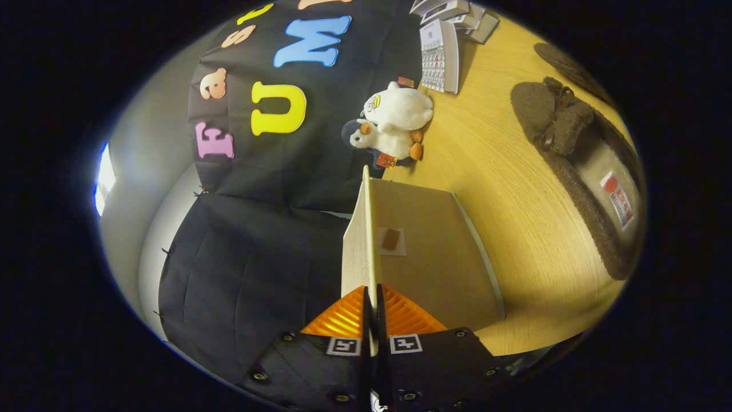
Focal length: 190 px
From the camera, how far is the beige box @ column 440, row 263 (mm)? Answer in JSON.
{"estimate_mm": 196}

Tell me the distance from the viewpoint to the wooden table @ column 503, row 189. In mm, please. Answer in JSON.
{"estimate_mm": 226}

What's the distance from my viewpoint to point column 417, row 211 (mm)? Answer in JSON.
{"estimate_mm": 244}

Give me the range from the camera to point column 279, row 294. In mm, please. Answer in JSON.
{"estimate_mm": 756}

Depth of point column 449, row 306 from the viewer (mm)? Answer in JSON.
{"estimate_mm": 160}

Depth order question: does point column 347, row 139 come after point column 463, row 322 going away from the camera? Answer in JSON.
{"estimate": true}

